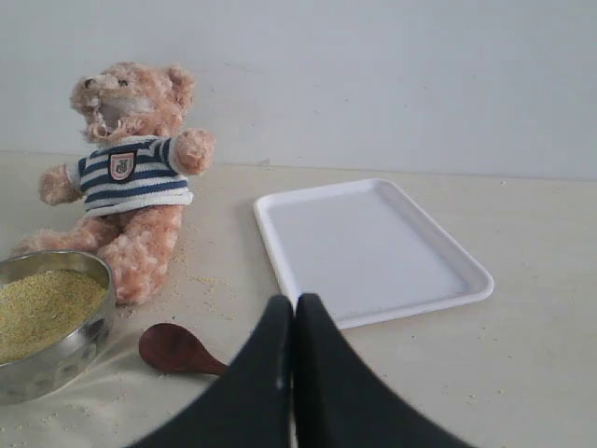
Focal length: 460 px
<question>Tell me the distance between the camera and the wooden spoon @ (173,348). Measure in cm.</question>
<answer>37.6</answer>
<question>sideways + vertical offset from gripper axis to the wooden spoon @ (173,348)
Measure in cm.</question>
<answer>9.8 to the left, 16.9 down</answer>
